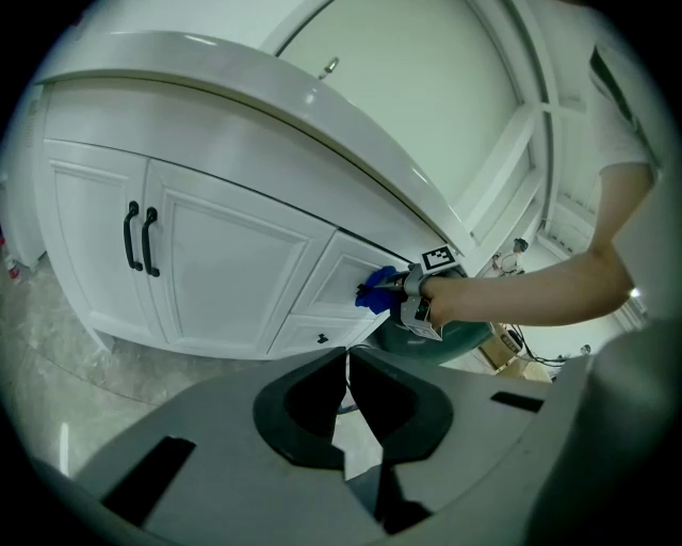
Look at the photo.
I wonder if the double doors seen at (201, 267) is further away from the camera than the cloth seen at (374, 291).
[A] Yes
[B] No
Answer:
B
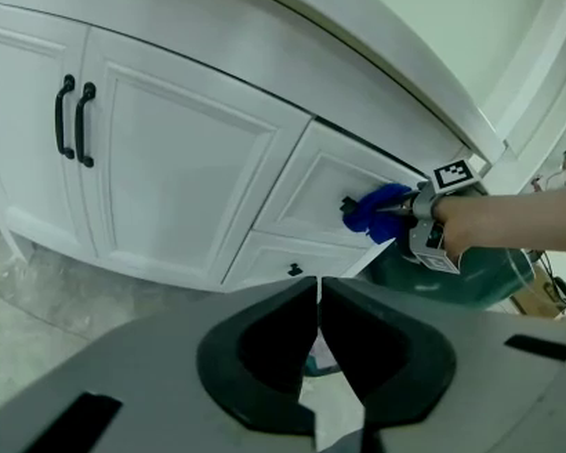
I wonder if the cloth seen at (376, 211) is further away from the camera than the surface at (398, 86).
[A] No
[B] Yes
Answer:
B
